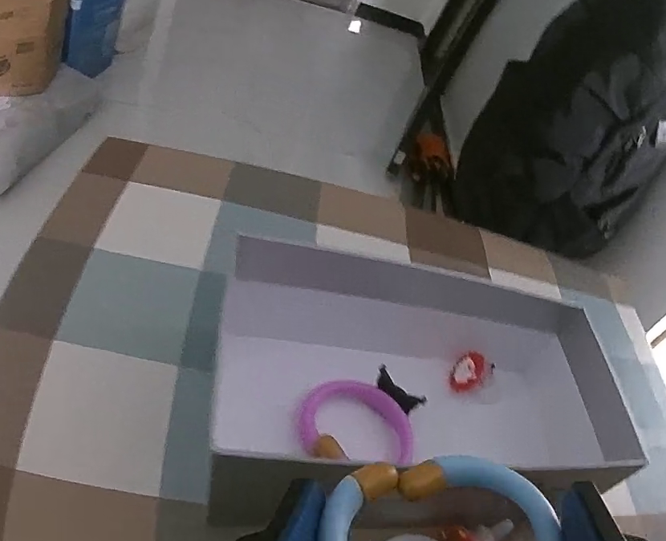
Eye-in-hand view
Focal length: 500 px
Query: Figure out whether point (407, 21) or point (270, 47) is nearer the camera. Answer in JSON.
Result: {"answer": "point (270, 47)"}
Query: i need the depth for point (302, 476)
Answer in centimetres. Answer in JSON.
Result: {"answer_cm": 14.1}
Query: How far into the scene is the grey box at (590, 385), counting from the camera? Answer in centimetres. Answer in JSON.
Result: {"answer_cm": 21.8}
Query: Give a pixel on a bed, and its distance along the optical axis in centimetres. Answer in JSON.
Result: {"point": null, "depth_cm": null}
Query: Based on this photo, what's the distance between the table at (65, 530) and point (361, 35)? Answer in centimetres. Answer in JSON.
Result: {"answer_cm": 221.4}
